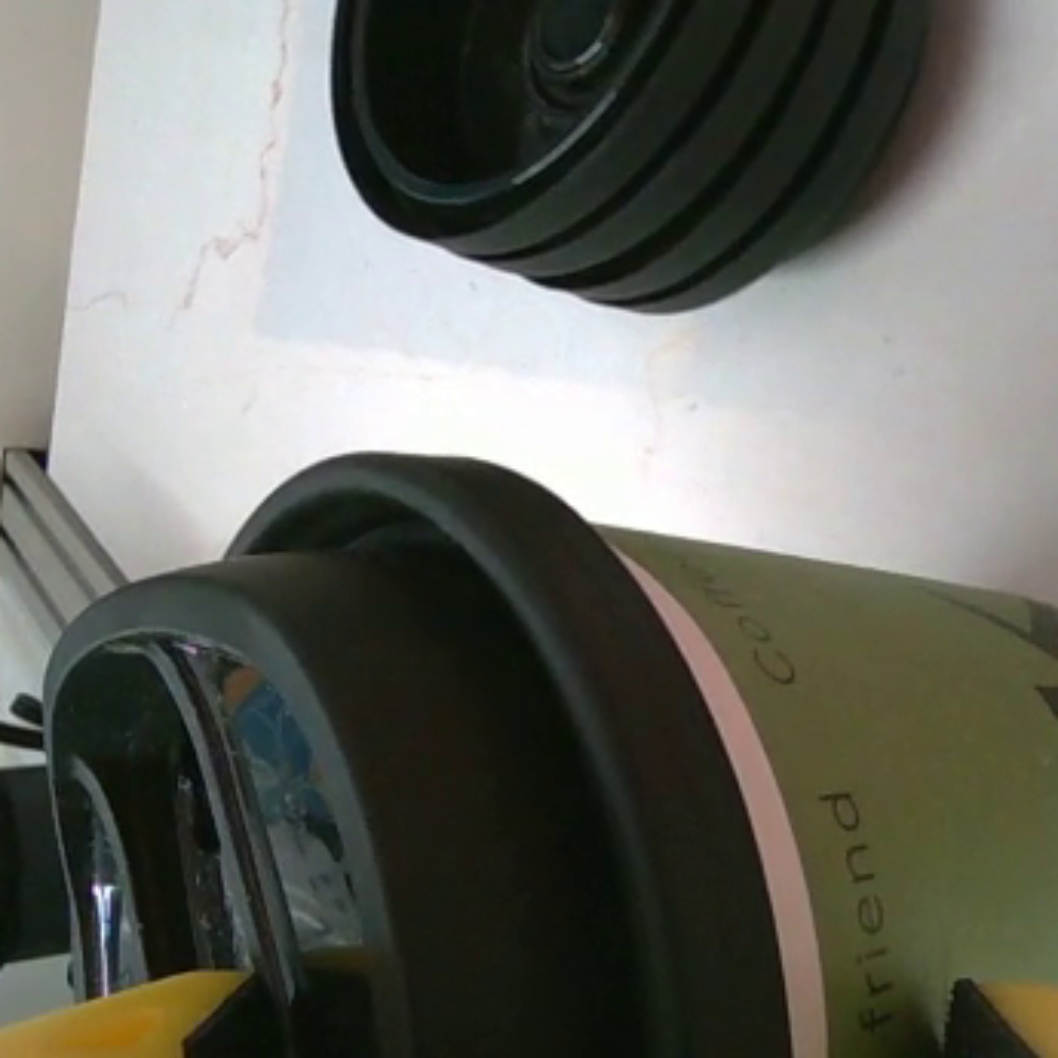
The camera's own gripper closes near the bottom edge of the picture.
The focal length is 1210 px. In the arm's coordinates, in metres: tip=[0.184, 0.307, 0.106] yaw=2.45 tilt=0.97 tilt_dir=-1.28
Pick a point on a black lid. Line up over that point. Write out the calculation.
Black lid: at (391, 759)
Going straight down, the gripper lands at: (615, 1035)
Gap right in the image ~ 0.002 m
Gap up in the image ~ 0.023 m
Image right, in the arm's axes = (cos(yaw), sin(yaw)) = (cos(2.45), sin(2.45)) = (-0.770, 0.638)
Image up, in the arm's axes = (-sin(yaw), cos(yaw)) = (-0.638, -0.770)
Move = gap right * image right + gap up * image up = 0.002 * (-0.770, 0.638) + 0.023 * (-0.638, -0.770) = (-0.016, -0.016) m
New position = tip + move = (0.184, 0.307) + (-0.016, -0.016) = (0.168, 0.291) m
Distance to move = sqrt((-0.016)**2 + (-0.016)**2) = 0.023 m
Lined up to begin with (within 0.02 m)? 0.023 >= 0.02, so no
